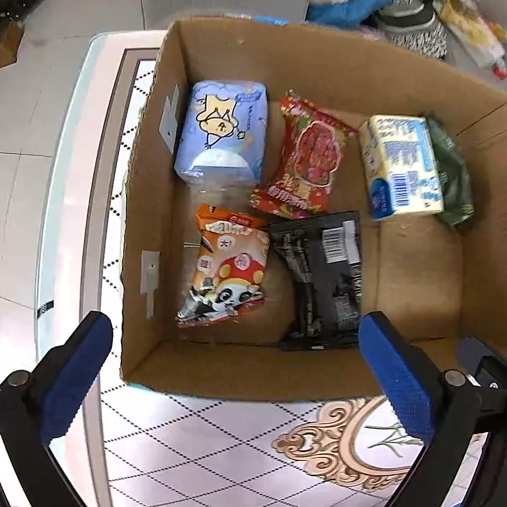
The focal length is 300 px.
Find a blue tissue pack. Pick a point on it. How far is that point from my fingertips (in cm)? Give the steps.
Where the fingertips would meet: at (233, 303), depth ≈ 13.1 cm
Blue tissue pack: at (222, 139), depth ≈ 24.6 cm
Ahead = object depth - fingertip depth = 24.6 - 13.1 = 11.5 cm
Right of the fingertips ≈ -1.0 cm
Down from the fingertips ≈ -10.6 cm
Distance = sqrt(ahead^2 + right^2 + down^2) = sqrt(11.5^2 + (-1.0)^2 + (-10.6)^2) = 15.7 cm
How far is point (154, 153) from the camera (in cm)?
20.1
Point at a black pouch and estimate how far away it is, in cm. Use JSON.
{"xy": [318, 248], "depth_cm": 24.9}
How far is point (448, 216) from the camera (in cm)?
22.9
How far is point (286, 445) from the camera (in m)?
0.26
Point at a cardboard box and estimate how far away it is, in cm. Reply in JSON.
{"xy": [445, 284], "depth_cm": 26.7}
